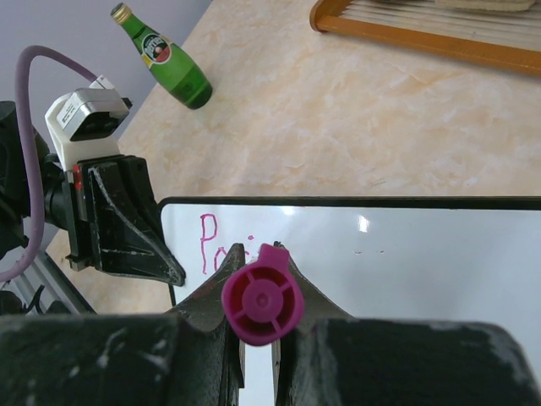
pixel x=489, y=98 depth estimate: 12.9 in
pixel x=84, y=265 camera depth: 11.6 in
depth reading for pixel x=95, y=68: 26.5 in
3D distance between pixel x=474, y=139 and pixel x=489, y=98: 2.0 in
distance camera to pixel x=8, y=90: 23.0 in
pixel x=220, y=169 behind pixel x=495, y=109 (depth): 6.7 in
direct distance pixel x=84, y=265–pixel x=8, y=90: 19.4 in
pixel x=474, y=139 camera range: 12.5 in
